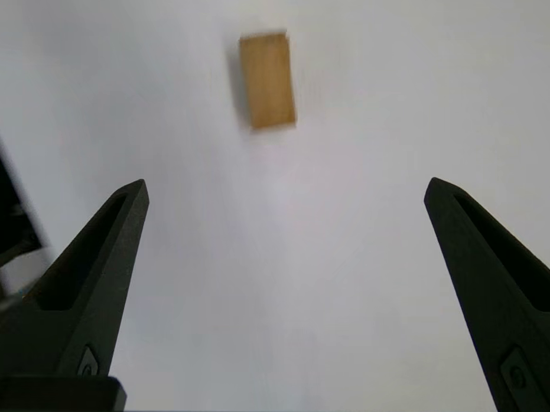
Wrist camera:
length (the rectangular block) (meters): 0.063
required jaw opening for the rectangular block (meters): 0.034
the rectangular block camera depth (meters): 0.269
